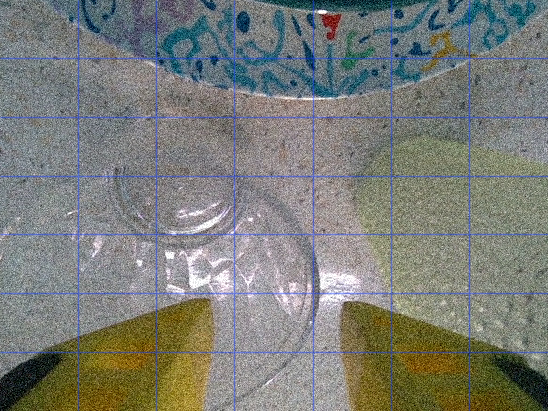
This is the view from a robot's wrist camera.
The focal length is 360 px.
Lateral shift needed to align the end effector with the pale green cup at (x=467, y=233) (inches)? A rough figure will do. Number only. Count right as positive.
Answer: 2
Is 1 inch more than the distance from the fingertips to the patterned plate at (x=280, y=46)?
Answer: no
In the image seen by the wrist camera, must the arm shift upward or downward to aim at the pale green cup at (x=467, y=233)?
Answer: up
